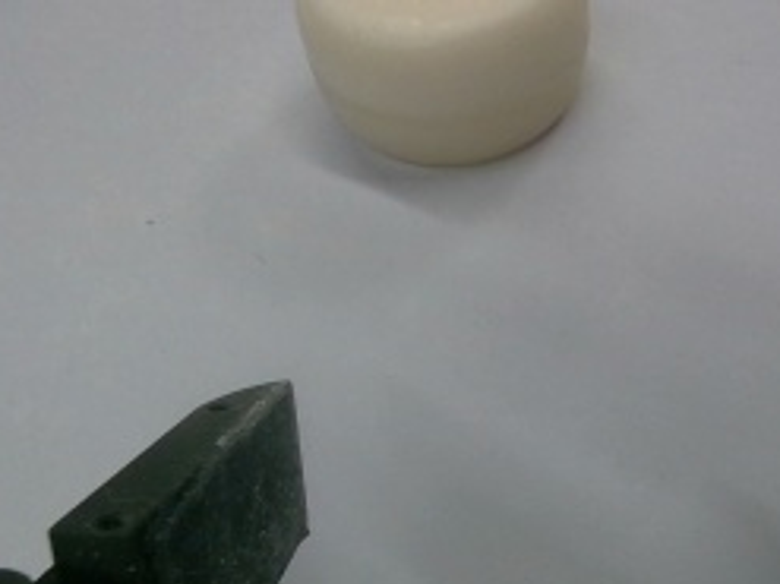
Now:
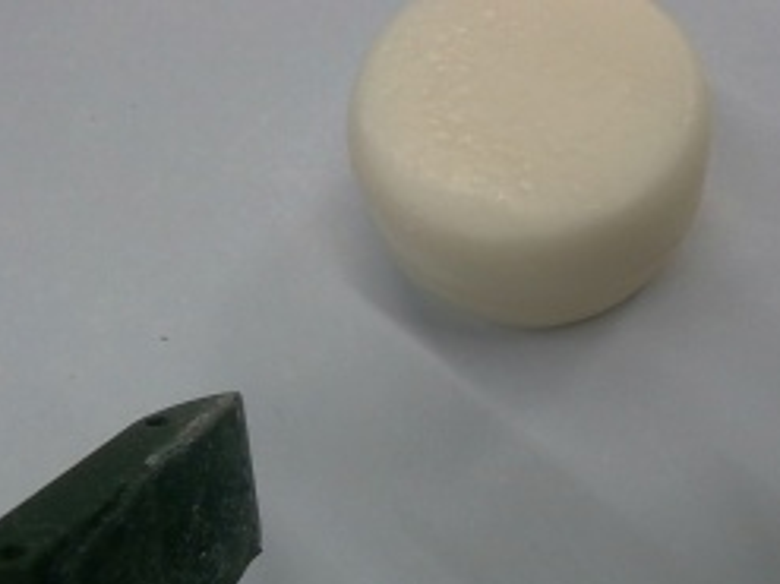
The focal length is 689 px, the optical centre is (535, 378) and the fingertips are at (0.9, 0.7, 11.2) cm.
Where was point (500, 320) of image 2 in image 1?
[439, 158]
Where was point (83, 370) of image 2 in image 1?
[81, 257]
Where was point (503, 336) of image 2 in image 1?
[443, 177]
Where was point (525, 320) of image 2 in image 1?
[461, 151]
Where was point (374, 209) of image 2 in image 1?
[319, 57]
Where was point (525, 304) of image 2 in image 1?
[458, 123]
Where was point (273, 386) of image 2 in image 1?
[252, 243]
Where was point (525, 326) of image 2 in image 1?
[462, 162]
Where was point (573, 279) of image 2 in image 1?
[494, 87]
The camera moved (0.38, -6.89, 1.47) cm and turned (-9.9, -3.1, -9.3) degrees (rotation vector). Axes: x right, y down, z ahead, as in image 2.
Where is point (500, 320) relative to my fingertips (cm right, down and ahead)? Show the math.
Match in image 1: (439, 158)
Lens distortion: small
Without the rotation = (439, 158) rotated by (9.9, 3.1, 9.3) degrees = (520, 9)
Parallax in y = 9 - 320 = -311 px
Pixels from centre = 9 - 378 = -369 px
Depth = (focal length · move down - pixels from centre · move ahead) / parallax = (689 · (-6.89) - (-369) · 1.47) / (-311) = (-4747.21 - (-542.43)) / (-311) = -4204.78 / (-311) = 13.5 cm
Right of the camera = (x - centre x) · depth / focal length = (500 - 535) · 13.5 / 689 = -0.7 cm
Down from the camera = (y - centre y) · depth / focal length = (320 - 378) · 13.5 / 689 = -1.1 cm
From the fingertips = (right, down, depth) - fingertips = (-0.7, -1.1, 13.5) - (0.9, 0.7, 11.2) = (-1.6, -1.8, 2.3) cm
If I closed now, would that point be between the fingertips? no
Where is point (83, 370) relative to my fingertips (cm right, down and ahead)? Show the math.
Match in image 1: (81, 257)
Lens distortion: small
Without the rotation = (81, 257) rotated by (9.9, 3.1, 9.3) degrees = (145, 64)
Parallax in y = 64 - 370 = -306 px
Pixels from centre = 64 - 378 = -314 px
Depth = (focal length · move down - pixels from centre · move ahead) / parallax = (689 · (-6.89) - (-314) · 1.47) / (-306) = (-4747.21 - (-461.58)) / (-306) = -4285.63 / (-306) = 14.0 cm
Right of the camera = (x - centre x) · depth / focal length = (83 - 535) · 14.0 / 689 = -9.2 cm
Down from the camera = (y - centre y) · depth / focal length = (370 - 378) · 14.0 / 689 = -0.2 cm
From the fingertips = (right, down, depth) - fingertips = (-9.2, -0.2, 14.0) - (0.9, 0.7, 11.2) = (-10.1, -0.9, 2.8) cm
If I closed now, would that point be between the fingertips? no
